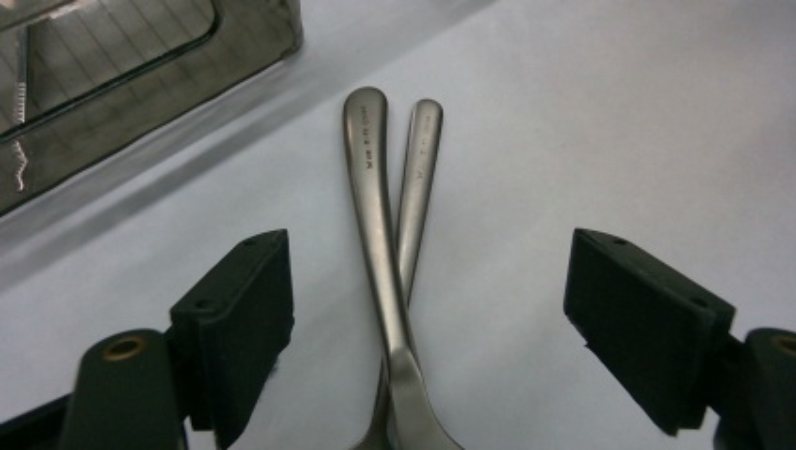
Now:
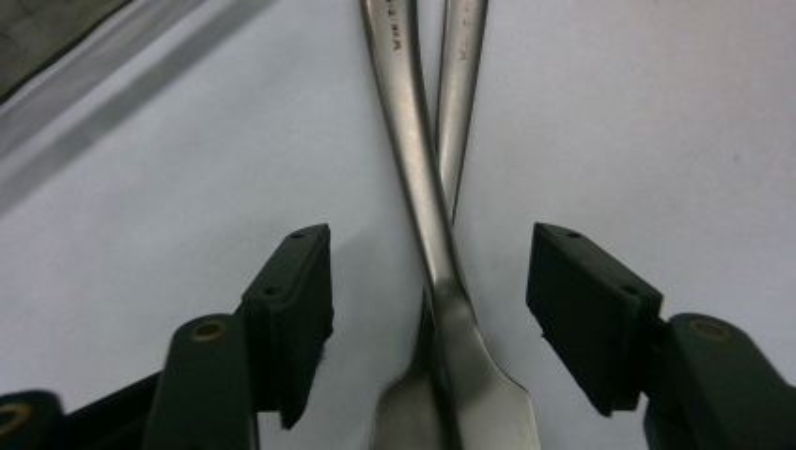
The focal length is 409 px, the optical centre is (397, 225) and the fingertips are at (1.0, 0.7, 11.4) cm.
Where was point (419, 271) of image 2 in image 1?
[379, 344]
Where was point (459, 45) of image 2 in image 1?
[417, 168]
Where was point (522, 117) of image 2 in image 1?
[466, 223]
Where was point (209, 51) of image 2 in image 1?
[223, 160]
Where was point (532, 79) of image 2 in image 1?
[473, 195]
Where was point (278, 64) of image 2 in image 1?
[276, 173]
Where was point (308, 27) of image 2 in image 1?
[303, 147]
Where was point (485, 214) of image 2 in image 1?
[436, 300]
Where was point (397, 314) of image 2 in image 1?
[358, 384]
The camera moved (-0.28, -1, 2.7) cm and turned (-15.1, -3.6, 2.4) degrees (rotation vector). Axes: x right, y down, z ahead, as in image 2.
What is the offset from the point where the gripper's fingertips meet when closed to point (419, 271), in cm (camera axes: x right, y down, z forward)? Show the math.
Same point in image 1: (379, 344)
Lens distortion: small
With the camera's turn undone = (379, 344) rotated by (15.1, 3.6, -2.4) degrees = (408, 233)
Shift in y = 233 - 271 = -38 px
Pixels from centre = 233 - 225 = 8 px
Depth = (focal length * move down - pixels from centre * move ahead) / shift = (409 * (-1) - 8 * 2.7) / (-38) = (-409 - 21.6) / (-38) = -430.6 / (-38) = 11.3 cm
Right of the camera = (x - centre x) * depth / focal length = (419 - 397) * 11.3 / 409 = 0.6 cm
Down from the camera = (y - centre y) * depth / focal length = (271 - 225) * 11.3 / 409 = 1.3 cm
From the fingertips = (right, down, depth) - fingertips = (0.6, 1.3, 11.3) - (1.0, 0.7, 11.4) = (-0.4, 0.6, -0.1) cm
Between the fingers? yes
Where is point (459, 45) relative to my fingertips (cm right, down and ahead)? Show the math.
Same point in image 1: (417, 168)
Lens distortion: small
With the camera's turn undone = (417, 168) rotated by (15.1, 3.6, -2.4) degrees = (441, 49)
Shift in x = 441 - 459 = -18 px
Pixels from centre = 441 - 397 = 44 px
Depth = (focal length * move right - pixels from centre * move ahead) / shift = (409 * (-0.28) - 44 * 2.7) / (-18) = (-114.52 - 118.8) / (-18) = -233.32 / (-18) = 13.0 cm
Right of the camera = (x - centre x) * depth / focal length = (459 - 397) * 13.0 / 409 = 2.0 cm
Down from the camera = (y - centre y) * depth / focal length = (45 - 225) * 13.0 / 409 = -5.7 cm
From the fingertips = (right, down, depth) - fingertips = (2.0, -5.7, 13.0) - (1.0, 0.7, 11.4) = (1.0, -6.4, 1.6) cm
Between the fingers? no
